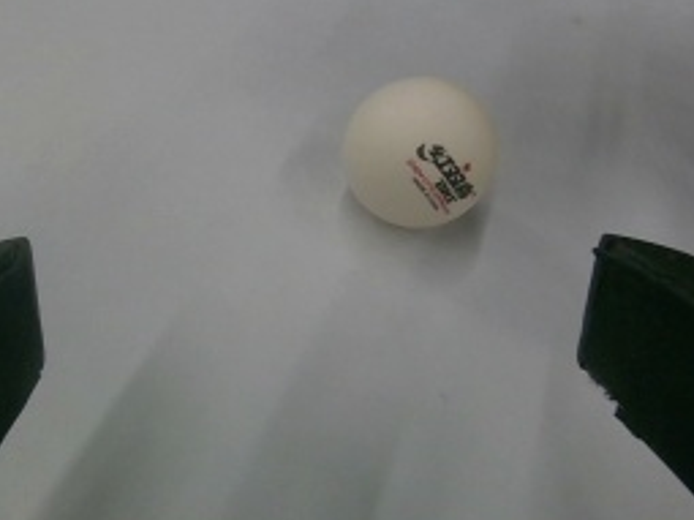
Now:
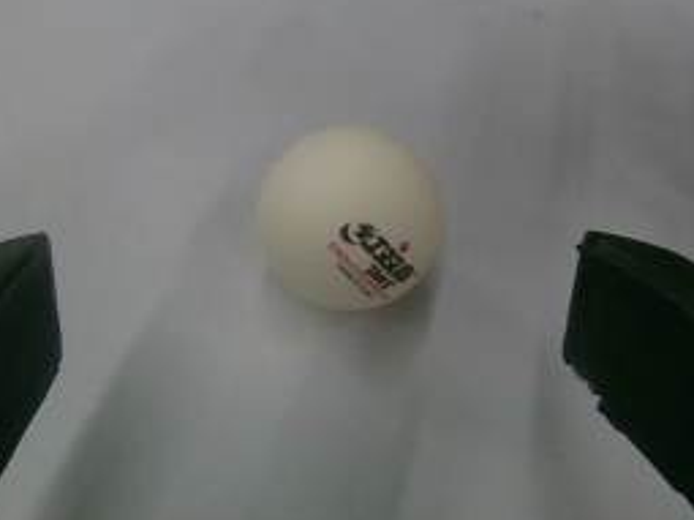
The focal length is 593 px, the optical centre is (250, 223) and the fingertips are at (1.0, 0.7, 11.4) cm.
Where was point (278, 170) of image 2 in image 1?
[363, 111]
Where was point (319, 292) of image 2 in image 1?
[393, 208]
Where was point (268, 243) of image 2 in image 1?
[350, 170]
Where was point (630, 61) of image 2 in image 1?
[657, 60]
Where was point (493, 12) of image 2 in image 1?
[538, 16]
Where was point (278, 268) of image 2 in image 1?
[359, 188]
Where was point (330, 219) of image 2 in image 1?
[408, 142]
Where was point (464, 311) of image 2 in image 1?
[508, 243]
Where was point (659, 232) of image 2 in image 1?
[679, 201]
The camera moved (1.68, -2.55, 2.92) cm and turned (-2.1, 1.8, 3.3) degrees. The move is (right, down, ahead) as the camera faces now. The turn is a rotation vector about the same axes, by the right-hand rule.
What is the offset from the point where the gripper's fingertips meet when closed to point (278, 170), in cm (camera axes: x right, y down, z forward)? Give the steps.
In image 1: (363, 111)
Lens distortion: small
Corrected for the turn = (363, 111) rotated by (2.1, -1.8, -3.3) degrees = (337, 83)
Shift in y = 83 − 170 = -87 px
Pixels from centre = 83 − 223 = -140 px
Depth = (focal length × move down − pixels from centre × move ahead) ÷ shift = (593 × (-2.55) − (-140) × 2.92) ÷ (-87) = (-1512.15 − (-408.8)) ÷ (-87) = -1103.35 ÷ (-87) = 12.7 cm
Right of the camera = (x − centre x) × depth ÷ focal length = (278 − 250) × 12.7 ÷ 593 = 0.6 cm
Down from the camera = (y − centre y) × depth ÷ focal length = (170 − 223) × 12.7 ÷ 593 = -1.1 cm
Offset = (right, down, depth) − fingertips = (0.6, -1.1, 12.7) − (1.0, 0.7, 11.4) = (-0.4, -1.8, 1.3) cm
Would the fingertips close on that exact spot? no
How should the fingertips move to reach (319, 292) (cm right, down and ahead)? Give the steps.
In image 1: (393, 208)
Lens distortion: small
Corrected for the turn = (393, 208) rotated by (2.1, -1.8, -3.3) degrees = (372, 179)
Shift in y = 179 − 292 = -113 px
Pixels from centre = 179 − 223 = -44 px
Depth = (focal length × move down − pixels from centre × move ahead) ÷ shift = (593 × (-2.55) − (-44) × 2.92) ÷ (-113) = (-1512.15 − (-128.48)) ÷ (-113) = -1383.67 ÷ (-113) = 12.2 cm
Right of the camera = (x − centre x) × depth ÷ focal length = (319 − 250) × 12.2 ÷ 593 = 1.4 cm
Down from the camera = (y − centre y) × depth ÷ focal length = (292 − 223) × 12.2 ÷ 593 = 1.4 cm
Offset = (right, down, depth) − fingertips = (1.4, 1.4, 12.2) − (1.0, 0.7, 11.4) = (0.4, 0.7, 0.8) cm
Would the fingertips close on that exact spot? maybe
